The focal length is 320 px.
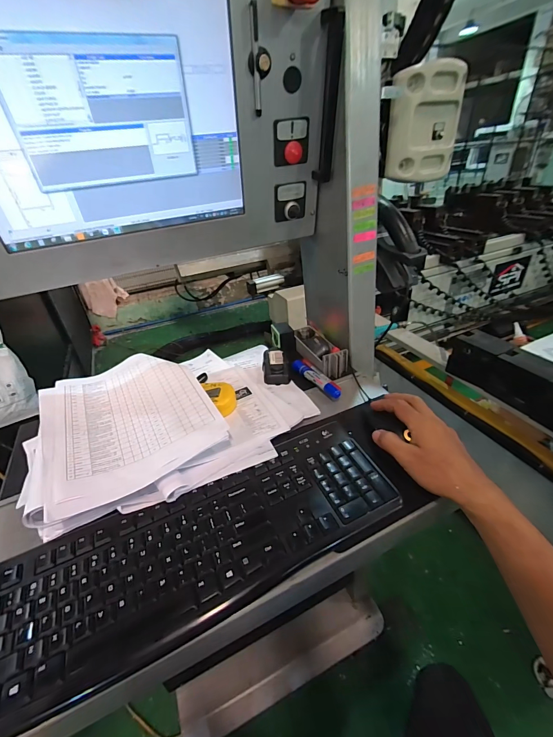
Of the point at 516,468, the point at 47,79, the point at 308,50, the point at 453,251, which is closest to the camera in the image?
the point at 47,79

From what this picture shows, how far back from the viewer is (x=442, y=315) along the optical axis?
93.55 inches

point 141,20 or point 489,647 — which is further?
point 489,647

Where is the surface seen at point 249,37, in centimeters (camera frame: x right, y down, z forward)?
(-3.4, -41.6, 40.3)

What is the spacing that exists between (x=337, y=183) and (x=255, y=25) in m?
0.216

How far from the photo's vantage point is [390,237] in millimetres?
608

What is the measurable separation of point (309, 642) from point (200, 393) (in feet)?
3.357

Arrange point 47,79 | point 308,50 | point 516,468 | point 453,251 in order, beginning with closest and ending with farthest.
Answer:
point 47,79, point 308,50, point 516,468, point 453,251

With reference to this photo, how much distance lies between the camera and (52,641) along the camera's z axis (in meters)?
0.287

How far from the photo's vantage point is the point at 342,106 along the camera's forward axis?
0.463 m

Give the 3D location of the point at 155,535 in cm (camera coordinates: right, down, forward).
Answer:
(-13.3, 18.5, 35.5)

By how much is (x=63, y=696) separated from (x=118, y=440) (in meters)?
0.255

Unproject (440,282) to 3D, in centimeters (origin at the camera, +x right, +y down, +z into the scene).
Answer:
(113.4, -59.5, 222.8)

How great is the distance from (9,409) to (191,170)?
58.9 centimetres

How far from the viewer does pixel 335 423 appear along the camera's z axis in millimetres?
477

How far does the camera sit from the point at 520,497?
108.2 cm

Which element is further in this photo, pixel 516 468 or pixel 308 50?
pixel 516 468

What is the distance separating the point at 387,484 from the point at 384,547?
1.085 meters

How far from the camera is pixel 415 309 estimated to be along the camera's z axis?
2.195 metres

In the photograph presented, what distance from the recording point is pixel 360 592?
109.6 centimetres

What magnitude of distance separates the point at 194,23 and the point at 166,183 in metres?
0.176

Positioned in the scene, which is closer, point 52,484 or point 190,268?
point 52,484

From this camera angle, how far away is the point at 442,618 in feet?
3.813
